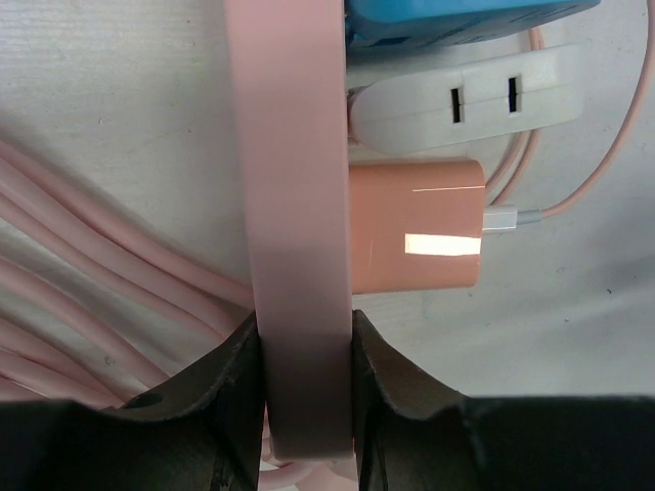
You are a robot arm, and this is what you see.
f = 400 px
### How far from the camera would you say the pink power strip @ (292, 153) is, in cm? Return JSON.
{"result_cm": 9.6}

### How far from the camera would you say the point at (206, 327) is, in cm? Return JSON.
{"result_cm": 15.6}

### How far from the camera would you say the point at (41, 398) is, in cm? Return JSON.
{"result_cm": 14.3}

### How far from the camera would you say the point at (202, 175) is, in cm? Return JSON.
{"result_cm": 13.6}

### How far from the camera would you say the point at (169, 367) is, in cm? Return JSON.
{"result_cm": 15.7}

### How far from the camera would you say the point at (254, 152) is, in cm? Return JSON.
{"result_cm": 9.5}

